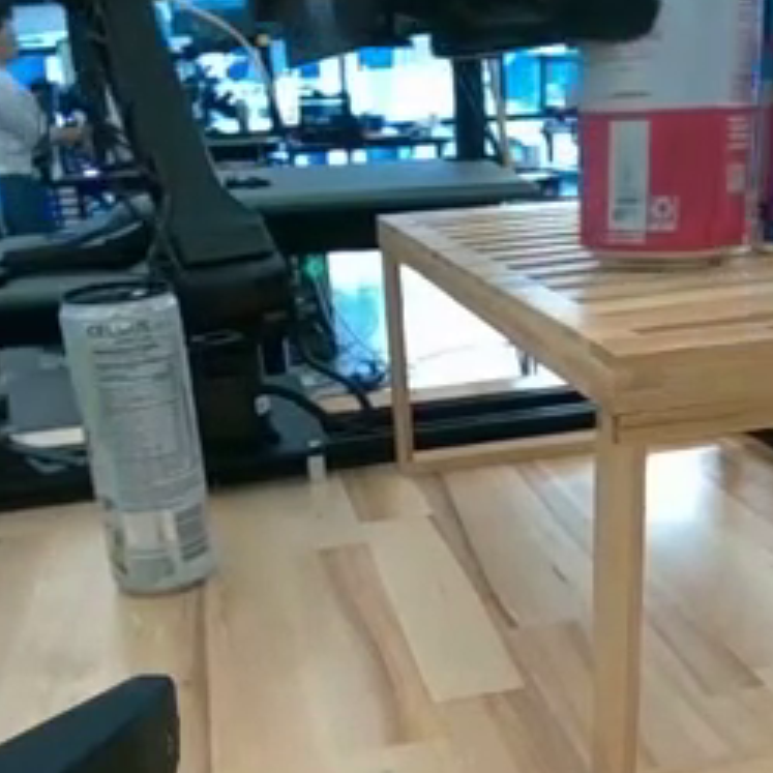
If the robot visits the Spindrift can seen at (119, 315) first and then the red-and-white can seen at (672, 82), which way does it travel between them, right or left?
right
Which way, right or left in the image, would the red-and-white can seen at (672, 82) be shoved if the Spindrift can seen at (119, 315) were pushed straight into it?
right
